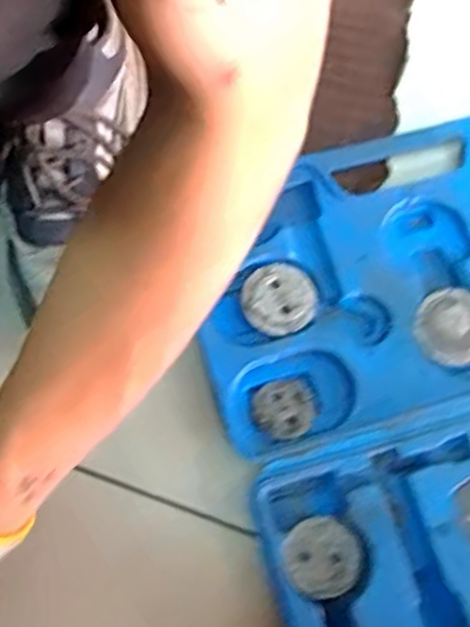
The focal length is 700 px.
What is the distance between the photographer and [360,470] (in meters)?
0.45

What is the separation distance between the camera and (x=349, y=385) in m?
0.46

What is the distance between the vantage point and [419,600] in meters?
0.42

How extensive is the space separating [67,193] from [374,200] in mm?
214

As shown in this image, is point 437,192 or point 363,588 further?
point 437,192

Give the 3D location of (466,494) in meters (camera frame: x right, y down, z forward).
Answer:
(0.145, 0.113, 0.442)

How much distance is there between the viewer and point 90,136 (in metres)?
0.45

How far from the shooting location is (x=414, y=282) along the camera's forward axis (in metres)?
0.49

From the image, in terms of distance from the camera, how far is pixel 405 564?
0.43 metres

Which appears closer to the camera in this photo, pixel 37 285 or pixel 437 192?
pixel 37 285

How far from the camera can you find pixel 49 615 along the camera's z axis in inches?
16.46

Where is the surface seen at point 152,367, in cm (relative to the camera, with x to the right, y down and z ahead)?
(-3.7, 2.4, 30.6)

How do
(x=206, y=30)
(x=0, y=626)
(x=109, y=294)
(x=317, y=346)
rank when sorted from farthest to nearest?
1. (x=317, y=346)
2. (x=0, y=626)
3. (x=109, y=294)
4. (x=206, y=30)

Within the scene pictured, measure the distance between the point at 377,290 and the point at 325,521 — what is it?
15.8 cm

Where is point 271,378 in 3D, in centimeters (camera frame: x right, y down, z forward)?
(2.4, 4.3, 46.7)

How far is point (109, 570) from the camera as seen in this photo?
432 millimetres

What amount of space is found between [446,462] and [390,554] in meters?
0.07

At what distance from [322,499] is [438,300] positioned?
0.516ft

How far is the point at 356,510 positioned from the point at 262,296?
0.496 feet

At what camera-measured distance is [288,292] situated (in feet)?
1.56

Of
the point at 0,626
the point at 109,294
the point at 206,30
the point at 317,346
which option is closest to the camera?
the point at 206,30

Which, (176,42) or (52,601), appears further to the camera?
(52,601)

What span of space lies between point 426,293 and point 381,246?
0.147 ft
